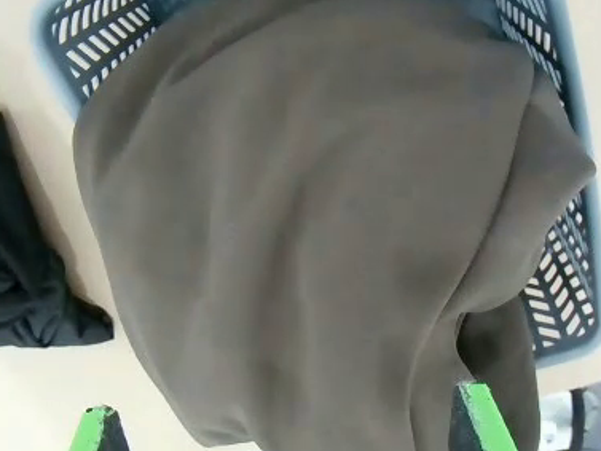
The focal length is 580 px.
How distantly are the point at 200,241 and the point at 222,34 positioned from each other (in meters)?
0.089

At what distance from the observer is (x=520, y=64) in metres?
0.200

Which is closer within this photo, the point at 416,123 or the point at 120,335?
the point at 416,123

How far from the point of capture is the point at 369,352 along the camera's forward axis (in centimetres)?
18.5

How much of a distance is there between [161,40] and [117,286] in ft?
0.383

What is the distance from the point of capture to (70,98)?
10.07 inches

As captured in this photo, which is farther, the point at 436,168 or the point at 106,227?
the point at 106,227

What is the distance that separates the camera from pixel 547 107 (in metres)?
0.201

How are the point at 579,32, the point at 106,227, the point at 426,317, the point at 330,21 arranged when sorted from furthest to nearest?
the point at 579,32 → the point at 106,227 → the point at 330,21 → the point at 426,317

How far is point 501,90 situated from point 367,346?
0.101m

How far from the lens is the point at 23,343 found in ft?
1.617

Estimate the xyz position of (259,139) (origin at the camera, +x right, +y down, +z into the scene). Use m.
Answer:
(-0.015, -0.032, 0.211)

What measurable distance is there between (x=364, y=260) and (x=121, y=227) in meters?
0.115

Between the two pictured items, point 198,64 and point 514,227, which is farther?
point 198,64

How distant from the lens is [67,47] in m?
0.255

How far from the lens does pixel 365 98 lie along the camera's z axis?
199mm

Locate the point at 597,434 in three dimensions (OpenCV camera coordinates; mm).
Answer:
(1214, 840, 2054)

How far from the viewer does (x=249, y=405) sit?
0.231m

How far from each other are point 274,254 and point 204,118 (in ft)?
0.199

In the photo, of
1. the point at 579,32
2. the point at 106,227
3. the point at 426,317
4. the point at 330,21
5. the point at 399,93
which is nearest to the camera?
the point at 426,317

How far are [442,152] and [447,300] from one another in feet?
0.161

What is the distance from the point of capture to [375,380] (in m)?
0.186

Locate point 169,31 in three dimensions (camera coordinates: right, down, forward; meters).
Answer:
(-0.061, -0.091, 0.256)
